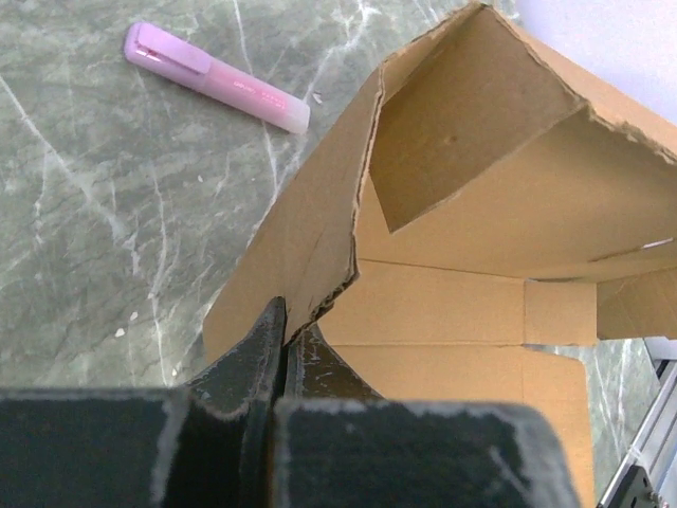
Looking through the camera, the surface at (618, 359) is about 535 mm away.
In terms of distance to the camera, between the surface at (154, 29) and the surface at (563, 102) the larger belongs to the surface at (154, 29).
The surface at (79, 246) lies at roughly 221 mm from the camera.
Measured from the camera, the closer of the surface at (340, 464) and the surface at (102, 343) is the surface at (340, 464).
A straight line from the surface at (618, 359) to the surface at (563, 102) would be 511 mm long.
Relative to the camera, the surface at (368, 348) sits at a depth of 273 mm.
